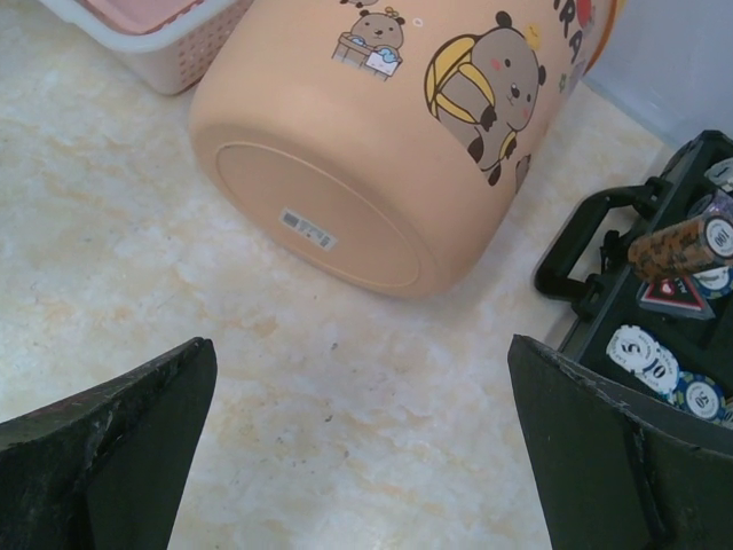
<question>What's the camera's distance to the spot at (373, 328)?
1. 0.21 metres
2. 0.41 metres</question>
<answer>2. 0.41 metres</answer>
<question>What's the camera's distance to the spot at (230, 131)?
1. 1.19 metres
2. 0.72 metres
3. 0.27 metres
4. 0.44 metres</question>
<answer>3. 0.27 metres</answer>
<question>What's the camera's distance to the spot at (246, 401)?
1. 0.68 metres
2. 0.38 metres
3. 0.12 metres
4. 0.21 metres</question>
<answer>2. 0.38 metres</answer>
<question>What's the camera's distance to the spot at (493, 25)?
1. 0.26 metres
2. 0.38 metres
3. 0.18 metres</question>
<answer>1. 0.26 metres</answer>
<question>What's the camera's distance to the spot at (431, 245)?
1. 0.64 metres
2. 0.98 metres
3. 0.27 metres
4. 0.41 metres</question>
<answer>3. 0.27 metres</answer>
